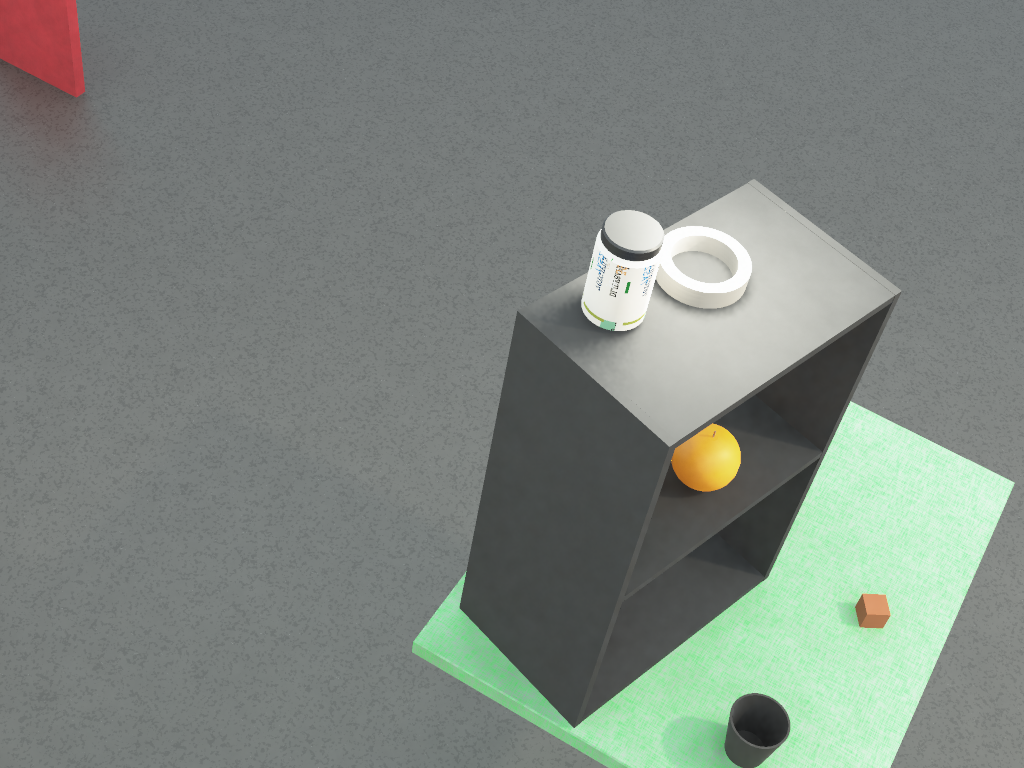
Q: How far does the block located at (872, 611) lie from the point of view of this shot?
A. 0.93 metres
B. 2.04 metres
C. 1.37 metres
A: B.
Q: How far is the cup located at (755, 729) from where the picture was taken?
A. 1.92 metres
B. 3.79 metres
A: A.
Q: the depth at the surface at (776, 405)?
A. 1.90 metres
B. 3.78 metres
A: A.
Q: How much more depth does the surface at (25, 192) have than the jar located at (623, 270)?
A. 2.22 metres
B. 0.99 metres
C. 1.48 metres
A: A.
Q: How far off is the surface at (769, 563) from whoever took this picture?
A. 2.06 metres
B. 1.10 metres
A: A.
